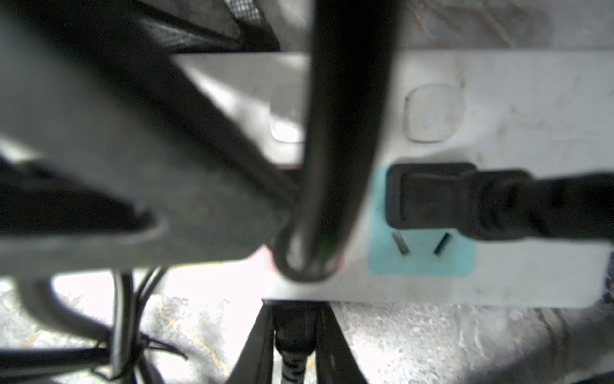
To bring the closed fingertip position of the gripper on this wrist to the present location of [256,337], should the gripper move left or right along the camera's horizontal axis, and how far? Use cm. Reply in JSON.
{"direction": "left", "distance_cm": 1.8}

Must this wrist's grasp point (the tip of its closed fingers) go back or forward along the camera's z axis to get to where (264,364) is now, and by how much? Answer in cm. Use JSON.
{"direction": "back", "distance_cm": 3.2}

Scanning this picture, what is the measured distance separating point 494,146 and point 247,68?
0.10 m

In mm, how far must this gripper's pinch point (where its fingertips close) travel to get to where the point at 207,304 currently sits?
52

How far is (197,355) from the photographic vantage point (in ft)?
0.37

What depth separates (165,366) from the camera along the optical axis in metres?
0.11

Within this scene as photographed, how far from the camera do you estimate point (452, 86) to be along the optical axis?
8.0cm

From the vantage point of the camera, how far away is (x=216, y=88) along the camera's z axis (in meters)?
0.08

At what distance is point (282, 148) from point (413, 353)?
0.375 ft

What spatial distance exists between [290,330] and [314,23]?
10.5cm

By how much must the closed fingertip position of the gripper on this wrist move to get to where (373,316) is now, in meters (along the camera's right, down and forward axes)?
(0.033, 0.008, 0.011)

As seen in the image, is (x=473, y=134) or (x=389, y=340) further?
(x=389, y=340)

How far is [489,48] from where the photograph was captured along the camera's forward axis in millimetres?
86

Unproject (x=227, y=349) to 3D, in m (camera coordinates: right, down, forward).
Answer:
(-0.036, 0.078, 0.112)

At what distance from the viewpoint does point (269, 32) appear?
8.7 centimetres

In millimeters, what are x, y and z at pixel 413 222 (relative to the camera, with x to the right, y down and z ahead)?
(39, 11, 73)

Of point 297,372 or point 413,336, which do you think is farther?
point 413,336

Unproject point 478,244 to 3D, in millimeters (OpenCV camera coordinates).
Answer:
(69, 20, 81)

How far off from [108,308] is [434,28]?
194mm

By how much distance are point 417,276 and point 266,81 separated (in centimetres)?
9.1

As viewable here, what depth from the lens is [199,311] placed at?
109 millimetres

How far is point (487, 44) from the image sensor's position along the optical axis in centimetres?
8.6

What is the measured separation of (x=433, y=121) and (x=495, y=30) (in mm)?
47

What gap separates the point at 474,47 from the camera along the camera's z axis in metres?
0.09

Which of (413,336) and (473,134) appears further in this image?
(413,336)
